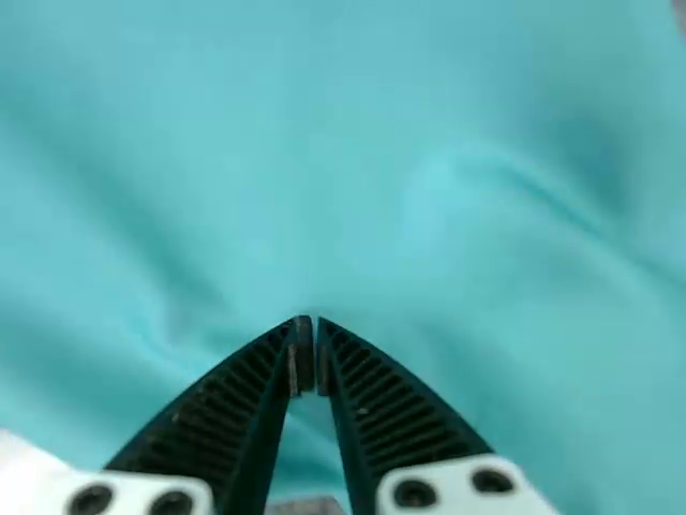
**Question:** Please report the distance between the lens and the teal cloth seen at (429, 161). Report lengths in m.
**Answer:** It's roughly 0.140 m from the lens.

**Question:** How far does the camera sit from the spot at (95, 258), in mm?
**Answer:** About 143 mm from the camera.

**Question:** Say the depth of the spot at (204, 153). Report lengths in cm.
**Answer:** 13.9 cm from the camera.

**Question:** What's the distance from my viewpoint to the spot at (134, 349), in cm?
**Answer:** 14.7 cm or so.

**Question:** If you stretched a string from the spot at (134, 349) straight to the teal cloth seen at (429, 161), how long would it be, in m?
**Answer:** It comes to 0.104 m.

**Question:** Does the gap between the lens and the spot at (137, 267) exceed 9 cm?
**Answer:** yep

